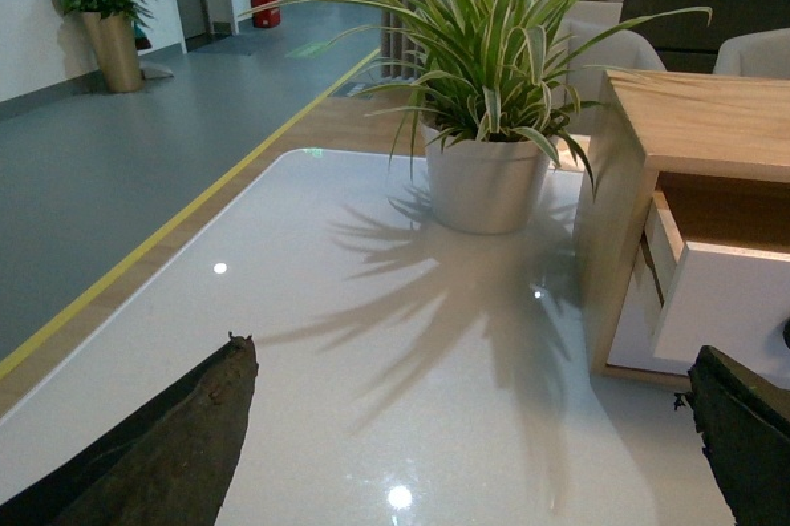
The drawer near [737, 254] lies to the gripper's right.
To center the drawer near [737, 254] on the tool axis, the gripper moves 16 centimeters right and 7 centimeters down.
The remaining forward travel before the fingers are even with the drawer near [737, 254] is 16 centimeters.
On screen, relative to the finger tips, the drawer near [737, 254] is higher.
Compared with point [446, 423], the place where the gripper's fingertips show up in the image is higher.
